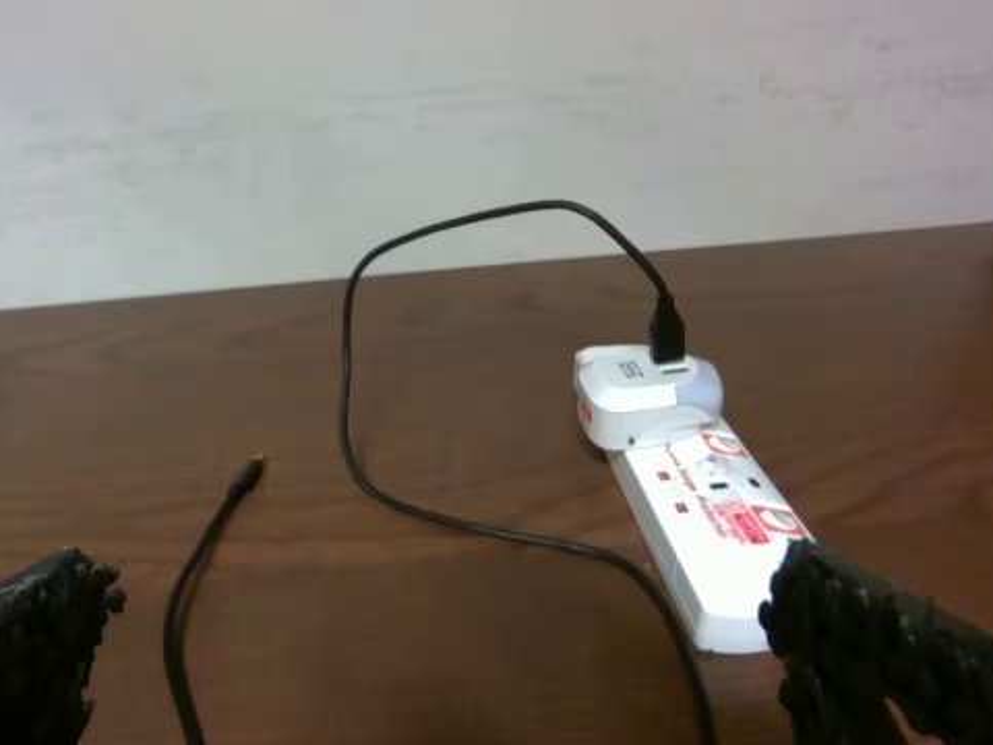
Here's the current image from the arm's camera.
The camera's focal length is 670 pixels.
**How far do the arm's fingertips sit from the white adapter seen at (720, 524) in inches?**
I'd put it at 9.3 inches.

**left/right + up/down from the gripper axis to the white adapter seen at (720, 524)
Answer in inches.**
You'd move 5.1 inches right and 4.3 inches down.

